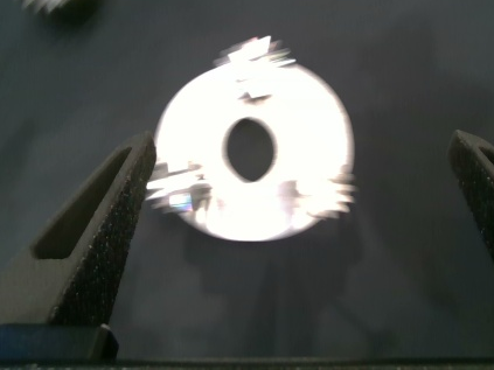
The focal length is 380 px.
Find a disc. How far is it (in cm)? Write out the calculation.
Location: (297, 200)
Edge pixels: (247, 241), (253, 38)
Size in pixels = √((253 - 247)² + (241 - 38)²) = 203 px
True size ≈ 15.3 cm
Distance = focal length × true size / size in pixels = 380 × 15.3 / 203 = 28.6 cm
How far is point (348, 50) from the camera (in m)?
0.29
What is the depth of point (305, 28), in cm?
29.4
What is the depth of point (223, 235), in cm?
28.1
